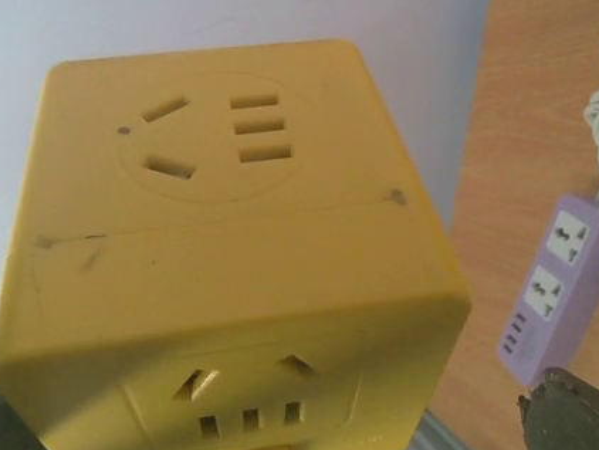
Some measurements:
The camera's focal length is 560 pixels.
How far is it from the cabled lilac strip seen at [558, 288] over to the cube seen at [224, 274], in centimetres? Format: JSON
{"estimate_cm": 42.5}
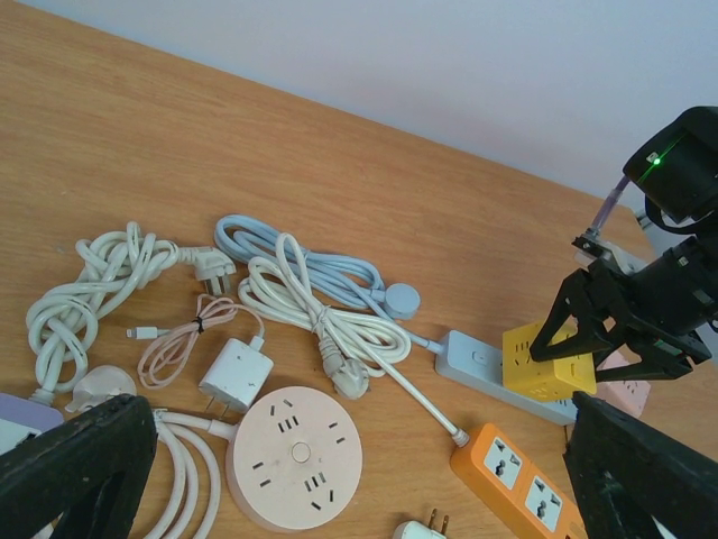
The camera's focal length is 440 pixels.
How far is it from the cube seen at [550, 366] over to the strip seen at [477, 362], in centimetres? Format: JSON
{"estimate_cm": 7.9}
